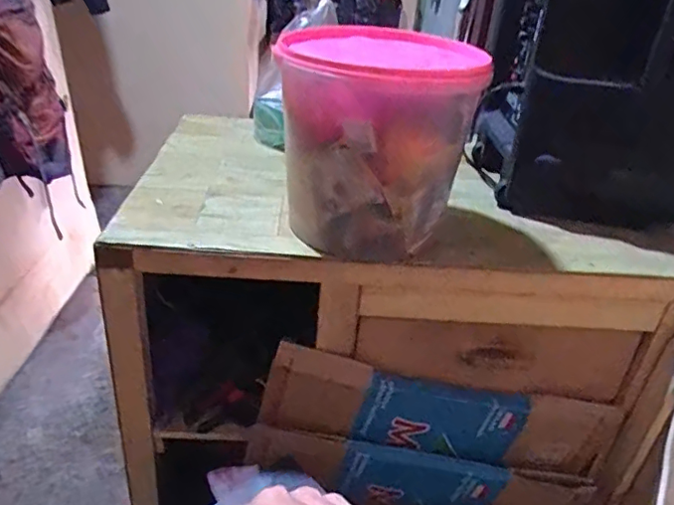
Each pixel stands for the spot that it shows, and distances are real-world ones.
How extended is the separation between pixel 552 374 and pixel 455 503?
9.75 inches

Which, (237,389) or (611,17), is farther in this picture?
(237,389)

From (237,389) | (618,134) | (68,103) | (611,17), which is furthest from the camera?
(68,103)

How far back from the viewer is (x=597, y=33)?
0.746m

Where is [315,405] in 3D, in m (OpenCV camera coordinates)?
(-0.031, 0.218, 0.801)

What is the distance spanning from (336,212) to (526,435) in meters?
0.457

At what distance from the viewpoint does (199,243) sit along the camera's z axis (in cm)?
71.3

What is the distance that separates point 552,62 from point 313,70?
0.363 meters

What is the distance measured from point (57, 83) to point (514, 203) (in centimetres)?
181.2

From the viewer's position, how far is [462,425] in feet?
2.725

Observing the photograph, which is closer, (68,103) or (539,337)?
(539,337)

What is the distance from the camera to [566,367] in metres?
0.813

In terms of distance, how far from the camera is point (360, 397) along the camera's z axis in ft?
2.629

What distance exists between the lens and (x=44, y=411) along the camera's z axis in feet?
6.004

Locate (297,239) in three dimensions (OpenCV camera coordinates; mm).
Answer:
(-53, -18, 761)

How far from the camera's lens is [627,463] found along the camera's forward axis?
85.4cm

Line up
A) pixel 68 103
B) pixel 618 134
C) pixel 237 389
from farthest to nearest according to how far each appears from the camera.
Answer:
1. pixel 68 103
2. pixel 237 389
3. pixel 618 134

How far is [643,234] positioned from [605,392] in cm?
25.5

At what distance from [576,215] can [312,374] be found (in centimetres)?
48.4

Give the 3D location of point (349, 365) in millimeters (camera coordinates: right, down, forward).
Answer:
(17, 158, 787)

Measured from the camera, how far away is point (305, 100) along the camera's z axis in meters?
0.677

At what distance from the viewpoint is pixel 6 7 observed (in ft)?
5.581
